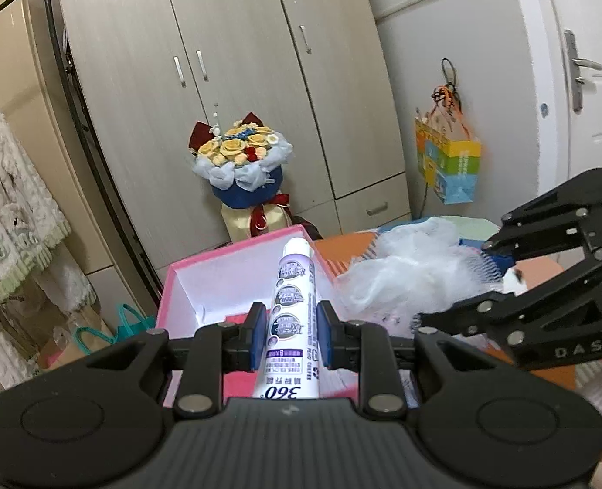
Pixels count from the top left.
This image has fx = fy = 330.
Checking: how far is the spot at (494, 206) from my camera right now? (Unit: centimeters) 84.3cm
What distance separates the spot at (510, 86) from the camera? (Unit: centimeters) 61.3cm
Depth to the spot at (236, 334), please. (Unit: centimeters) 11.3cm
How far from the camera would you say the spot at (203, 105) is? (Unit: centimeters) 91.0cm
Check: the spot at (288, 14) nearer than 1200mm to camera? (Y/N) Y
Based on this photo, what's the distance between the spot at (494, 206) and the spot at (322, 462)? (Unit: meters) 0.994m
